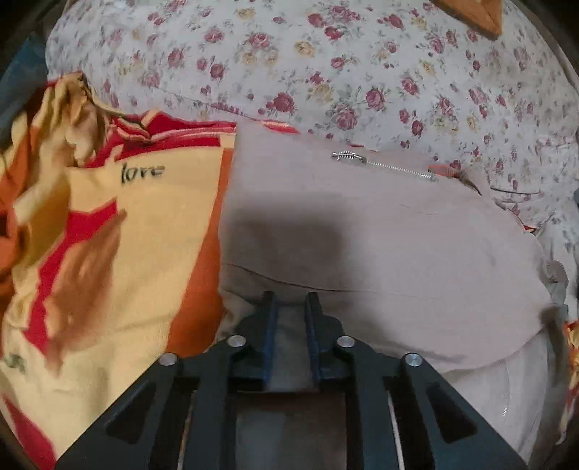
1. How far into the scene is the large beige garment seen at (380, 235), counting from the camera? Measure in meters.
0.15 meters
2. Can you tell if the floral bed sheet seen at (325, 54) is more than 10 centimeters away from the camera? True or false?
True
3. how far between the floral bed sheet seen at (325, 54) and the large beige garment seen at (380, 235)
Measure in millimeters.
225 millimeters
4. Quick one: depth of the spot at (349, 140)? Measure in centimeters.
25 centimeters
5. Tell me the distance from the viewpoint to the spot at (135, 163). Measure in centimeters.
17 centimeters
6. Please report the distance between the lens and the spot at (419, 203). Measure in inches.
7 inches
